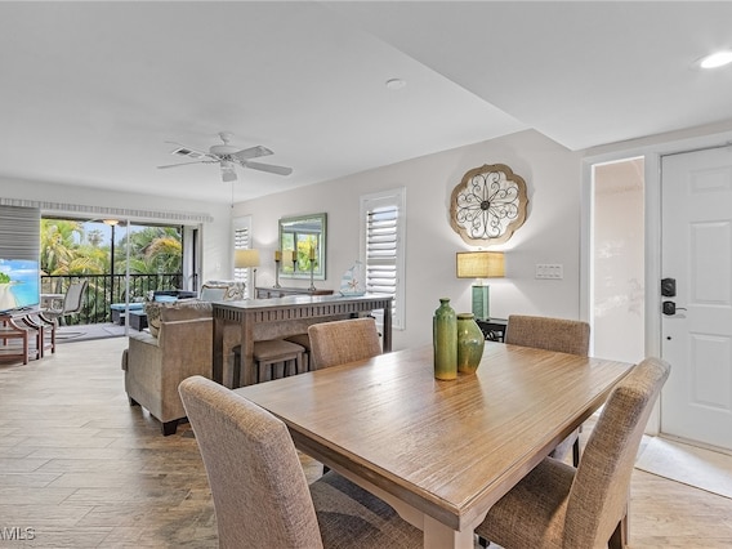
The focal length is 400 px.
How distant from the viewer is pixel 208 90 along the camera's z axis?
280 centimetres

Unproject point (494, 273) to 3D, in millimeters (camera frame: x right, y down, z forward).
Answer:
(1140, -6, 3615)

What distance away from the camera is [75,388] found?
386 centimetres

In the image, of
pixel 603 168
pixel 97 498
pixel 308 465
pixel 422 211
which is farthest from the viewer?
pixel 422 211

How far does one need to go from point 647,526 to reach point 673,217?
2.09 m

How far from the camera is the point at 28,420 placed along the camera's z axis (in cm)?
303

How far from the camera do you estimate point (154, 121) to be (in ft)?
11.2

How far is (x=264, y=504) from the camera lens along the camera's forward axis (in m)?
0.87

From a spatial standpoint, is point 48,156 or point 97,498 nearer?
point 97,498

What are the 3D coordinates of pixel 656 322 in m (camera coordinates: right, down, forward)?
(2.15, 0.36, 3.03)

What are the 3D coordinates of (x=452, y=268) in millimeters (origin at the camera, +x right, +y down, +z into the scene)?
(885, -59, 4136)

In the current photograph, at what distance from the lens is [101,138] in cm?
385

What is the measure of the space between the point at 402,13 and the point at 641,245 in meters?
2.80

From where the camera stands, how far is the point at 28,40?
86.4 inches

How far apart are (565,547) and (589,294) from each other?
257 centimetres

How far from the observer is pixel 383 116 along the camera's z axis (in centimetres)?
329

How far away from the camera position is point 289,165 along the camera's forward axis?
4865 millimetres

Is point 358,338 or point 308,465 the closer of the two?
point 358,338

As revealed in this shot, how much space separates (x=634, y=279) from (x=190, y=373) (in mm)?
3590

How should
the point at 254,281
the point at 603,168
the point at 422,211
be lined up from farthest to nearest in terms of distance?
1. the point at 254,281
2. the point at 422,211
3. the point at 603,168

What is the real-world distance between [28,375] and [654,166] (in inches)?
243

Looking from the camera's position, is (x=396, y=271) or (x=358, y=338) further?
(x=396, y=271)

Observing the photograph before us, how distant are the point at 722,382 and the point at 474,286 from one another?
71.8 inches
